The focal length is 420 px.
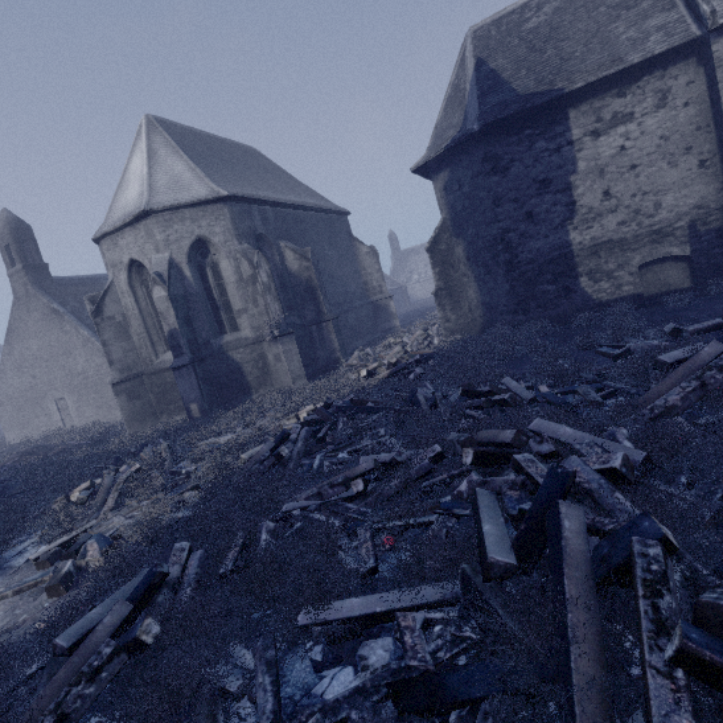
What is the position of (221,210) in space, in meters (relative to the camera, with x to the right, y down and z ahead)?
(-5.11, -5.51, 15.10)

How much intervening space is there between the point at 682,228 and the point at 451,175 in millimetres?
7680

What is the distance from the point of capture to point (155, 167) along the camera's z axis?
1533cm

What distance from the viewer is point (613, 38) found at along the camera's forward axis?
12.1m

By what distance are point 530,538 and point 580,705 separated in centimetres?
153

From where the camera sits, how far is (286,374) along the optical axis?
15.1 m

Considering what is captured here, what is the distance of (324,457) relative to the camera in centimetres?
785

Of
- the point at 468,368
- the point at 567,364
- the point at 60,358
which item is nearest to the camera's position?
the point at 567,364

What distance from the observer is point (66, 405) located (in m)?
24.9

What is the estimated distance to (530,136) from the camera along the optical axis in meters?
13.3

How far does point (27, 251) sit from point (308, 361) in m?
19.4

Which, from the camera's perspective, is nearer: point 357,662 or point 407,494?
point 357,662

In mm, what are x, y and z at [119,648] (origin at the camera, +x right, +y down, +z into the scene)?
(-2041, 2404, 3696)

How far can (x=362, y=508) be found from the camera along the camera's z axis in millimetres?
5563

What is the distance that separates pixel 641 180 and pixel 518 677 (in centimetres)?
1439

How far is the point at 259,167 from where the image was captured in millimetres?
20541

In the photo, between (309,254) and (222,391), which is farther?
(309,254)

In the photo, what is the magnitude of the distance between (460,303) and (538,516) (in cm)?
1442

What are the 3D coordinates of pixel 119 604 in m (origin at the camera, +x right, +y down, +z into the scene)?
(-2.33, 2.33, 4.20)

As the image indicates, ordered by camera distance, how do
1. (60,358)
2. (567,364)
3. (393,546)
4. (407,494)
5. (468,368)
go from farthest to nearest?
(60,358)
(468,368)
(567,364)
(407,494)
(393,546)

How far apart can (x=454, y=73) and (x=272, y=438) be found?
15.8 m

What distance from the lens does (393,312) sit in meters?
24.7
